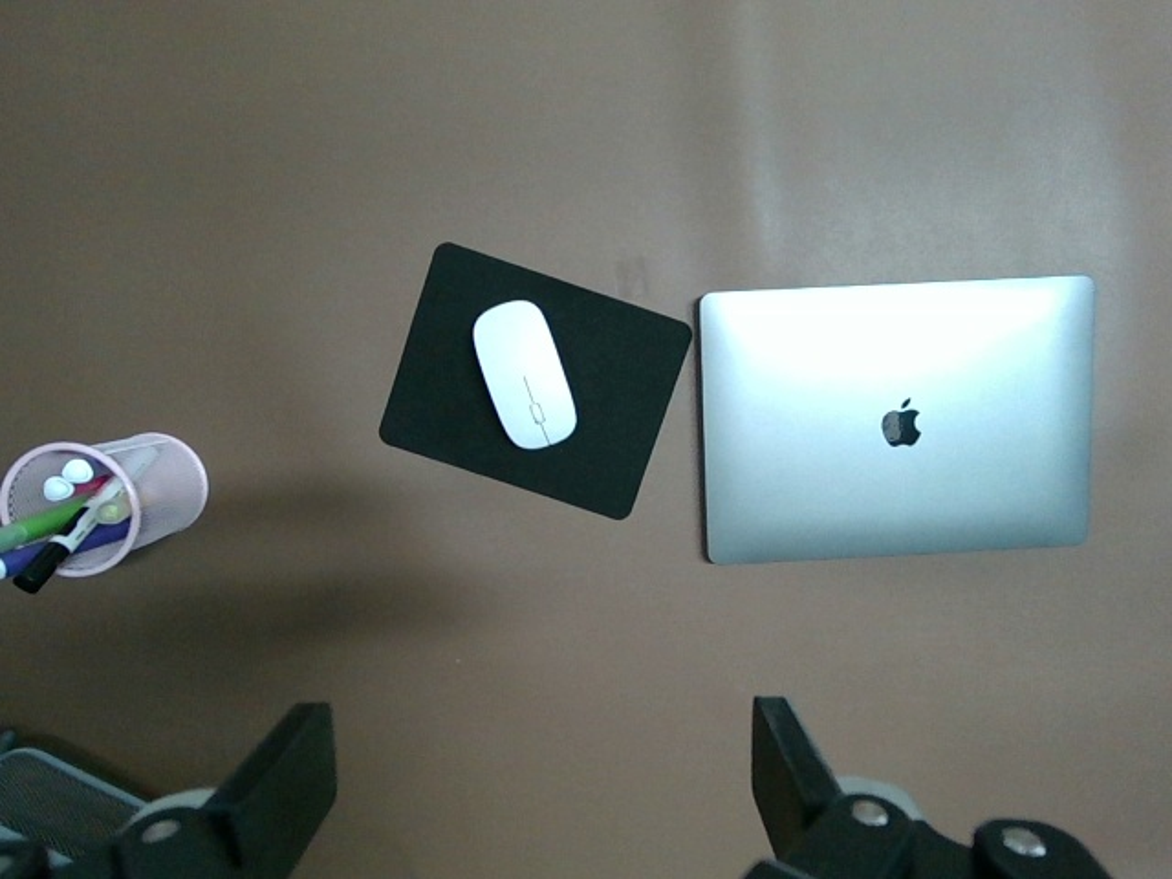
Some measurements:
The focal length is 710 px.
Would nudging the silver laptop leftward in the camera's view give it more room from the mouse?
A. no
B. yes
A

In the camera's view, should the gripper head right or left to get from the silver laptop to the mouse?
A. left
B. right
A

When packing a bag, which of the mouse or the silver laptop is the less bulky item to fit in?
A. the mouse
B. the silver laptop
A

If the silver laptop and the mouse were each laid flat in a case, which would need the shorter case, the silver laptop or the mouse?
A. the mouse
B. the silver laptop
A

